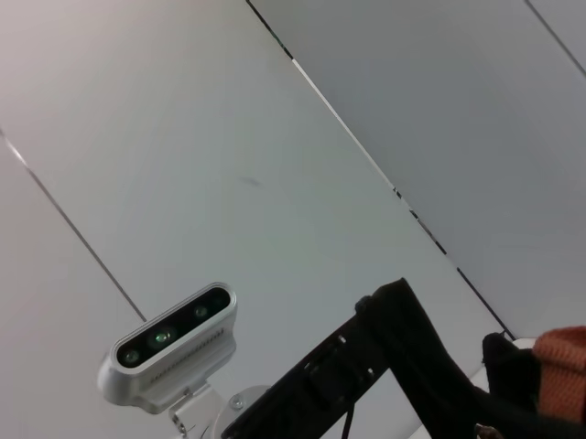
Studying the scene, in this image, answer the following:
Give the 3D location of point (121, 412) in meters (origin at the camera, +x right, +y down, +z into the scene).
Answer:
(-0.243, 0.263, 0.766)

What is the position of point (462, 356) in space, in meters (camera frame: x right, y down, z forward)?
(0.252, 0.208, 0.858)

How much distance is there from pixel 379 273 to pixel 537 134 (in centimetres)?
34.9

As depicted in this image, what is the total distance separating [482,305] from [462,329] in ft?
0.167

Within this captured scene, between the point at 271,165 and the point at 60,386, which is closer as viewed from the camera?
the point at 60,386

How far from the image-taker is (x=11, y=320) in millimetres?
756

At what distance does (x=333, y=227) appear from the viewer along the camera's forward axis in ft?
2.804

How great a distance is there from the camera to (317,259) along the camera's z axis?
843 mm

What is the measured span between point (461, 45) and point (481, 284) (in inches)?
15.63

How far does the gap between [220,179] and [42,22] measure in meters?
0.346

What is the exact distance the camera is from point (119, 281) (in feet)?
2.585

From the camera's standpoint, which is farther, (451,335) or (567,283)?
(451,335)

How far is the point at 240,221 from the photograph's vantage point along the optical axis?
83.0 cm

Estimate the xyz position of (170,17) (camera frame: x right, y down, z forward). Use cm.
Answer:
(-19.7, -31.2, 85.7)

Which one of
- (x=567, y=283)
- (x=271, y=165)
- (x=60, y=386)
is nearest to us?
(x=567, y=283)

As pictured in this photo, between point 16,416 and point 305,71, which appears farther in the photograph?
point 305,71

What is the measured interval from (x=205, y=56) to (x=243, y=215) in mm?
254

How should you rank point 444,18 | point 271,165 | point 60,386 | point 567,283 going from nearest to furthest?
point 444,18 < point 567,283 < point 60,386 < point 271,165

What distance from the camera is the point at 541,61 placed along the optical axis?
1.712 ft

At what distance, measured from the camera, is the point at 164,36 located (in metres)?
0.851

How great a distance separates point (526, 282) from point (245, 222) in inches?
15.75

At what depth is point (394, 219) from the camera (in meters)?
0.874

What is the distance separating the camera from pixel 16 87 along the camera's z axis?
803 mm
